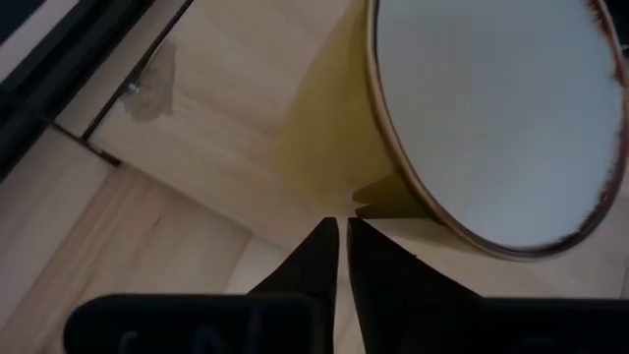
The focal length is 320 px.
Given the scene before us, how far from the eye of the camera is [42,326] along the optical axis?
0.163 m

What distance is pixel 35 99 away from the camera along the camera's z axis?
0.165 meters

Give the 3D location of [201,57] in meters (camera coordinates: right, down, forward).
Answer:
(-0.061, -0.065, 0.167)

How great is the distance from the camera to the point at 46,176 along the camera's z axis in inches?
6.73

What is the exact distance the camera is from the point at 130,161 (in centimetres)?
15.1

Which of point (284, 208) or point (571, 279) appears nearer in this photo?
point (284, 208)

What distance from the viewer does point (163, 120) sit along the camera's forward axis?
0.157 meters

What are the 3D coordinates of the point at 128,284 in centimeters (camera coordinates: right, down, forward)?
(-10.7, 5.9, 17.9)

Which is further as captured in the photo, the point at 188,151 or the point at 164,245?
the point at 164,245

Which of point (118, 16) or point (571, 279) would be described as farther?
point (571, 279)

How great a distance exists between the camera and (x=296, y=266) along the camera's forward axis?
0.069 meters

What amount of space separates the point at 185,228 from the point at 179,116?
0.071 metres

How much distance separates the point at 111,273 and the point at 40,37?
0.132 m

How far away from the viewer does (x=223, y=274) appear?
0.199 meters

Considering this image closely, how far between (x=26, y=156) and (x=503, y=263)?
30.8cm

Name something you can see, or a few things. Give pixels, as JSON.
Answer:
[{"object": "mug", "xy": [491, 117]}]

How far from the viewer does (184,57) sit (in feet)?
0.538
